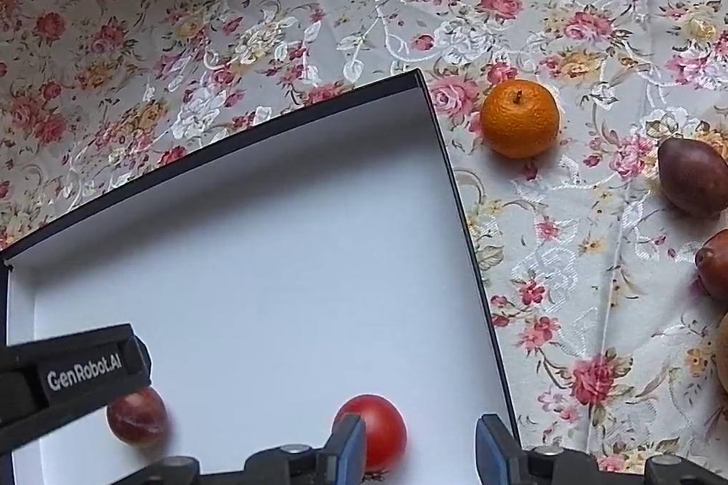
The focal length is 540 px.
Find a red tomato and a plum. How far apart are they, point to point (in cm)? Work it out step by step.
Red tomato: at (382, 432), depth ~ 22.7 cm
Plum: at (141, 417), depth ~ 25.6 cm
Gap across the image ~ 13.4 cm
Depth gap = 25.6 - 22.7 = 2.9 cm
Total distance = sqrt(gap across the image**2 + depth gap**2) = sqrt(13.4**2 + 2.9**2) = 13.7 cm
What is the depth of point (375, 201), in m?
0.280
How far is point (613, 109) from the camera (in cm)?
26.6
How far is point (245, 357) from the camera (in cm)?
27.6
